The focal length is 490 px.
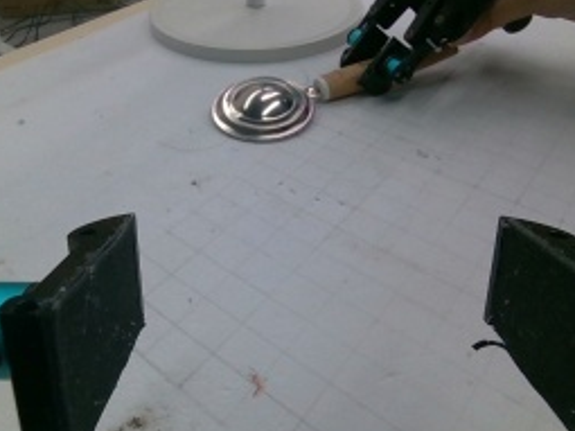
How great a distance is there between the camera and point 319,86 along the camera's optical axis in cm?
35.9

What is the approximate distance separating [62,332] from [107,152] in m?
0.270

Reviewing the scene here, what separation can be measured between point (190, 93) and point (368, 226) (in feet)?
0.615

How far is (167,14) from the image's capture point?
18.13 inches

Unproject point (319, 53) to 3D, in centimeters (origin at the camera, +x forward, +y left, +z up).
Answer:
(42.4, -2.7, 14.0)

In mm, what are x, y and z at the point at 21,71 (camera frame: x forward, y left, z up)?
(403, 226, 123)

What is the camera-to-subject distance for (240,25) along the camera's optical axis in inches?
17.32

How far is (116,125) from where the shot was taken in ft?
1.119

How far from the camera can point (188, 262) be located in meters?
0.247

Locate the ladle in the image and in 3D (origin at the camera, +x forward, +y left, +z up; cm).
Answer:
(264, 107), at (34.7, 1.6, 7.7)

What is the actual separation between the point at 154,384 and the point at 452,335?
0.130m

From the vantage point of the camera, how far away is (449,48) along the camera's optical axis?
367mm

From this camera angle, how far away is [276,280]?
239mm

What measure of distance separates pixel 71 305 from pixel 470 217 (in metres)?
0.244

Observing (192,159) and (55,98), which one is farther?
(55,98)

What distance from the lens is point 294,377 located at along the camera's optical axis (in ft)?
0.660

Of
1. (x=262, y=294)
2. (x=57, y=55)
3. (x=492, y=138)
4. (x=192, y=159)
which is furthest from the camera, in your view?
(x=57, y=55)

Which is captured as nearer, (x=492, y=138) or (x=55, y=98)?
(x=492, y=138)
